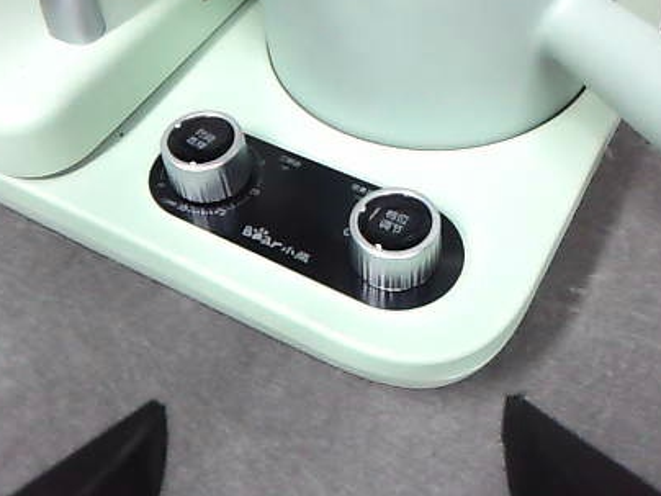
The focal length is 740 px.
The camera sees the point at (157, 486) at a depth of 0.12 m.
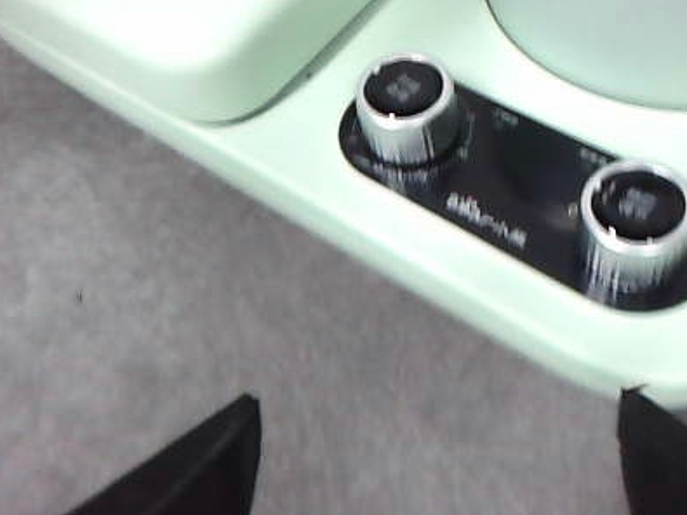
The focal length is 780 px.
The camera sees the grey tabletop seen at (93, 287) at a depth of 0.33 m.
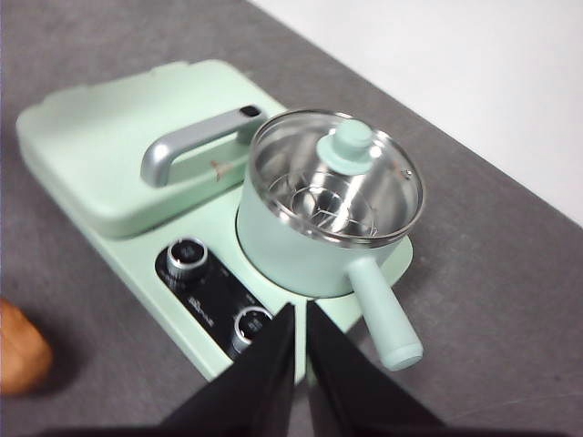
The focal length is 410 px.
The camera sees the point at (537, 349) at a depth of 0.47 m.
